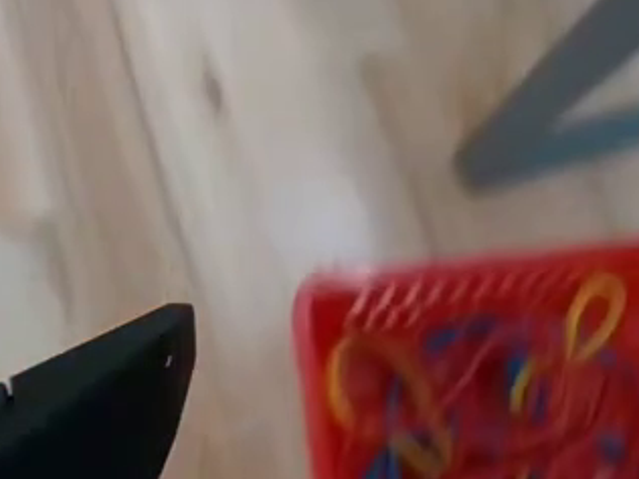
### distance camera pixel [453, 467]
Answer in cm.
19.2 centimeters

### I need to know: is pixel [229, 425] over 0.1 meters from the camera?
yes

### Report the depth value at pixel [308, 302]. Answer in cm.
15.6 centimeters

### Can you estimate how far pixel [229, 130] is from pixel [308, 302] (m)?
0.090 meters

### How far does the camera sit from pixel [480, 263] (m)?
0.166 meters

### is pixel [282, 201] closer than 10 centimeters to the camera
no

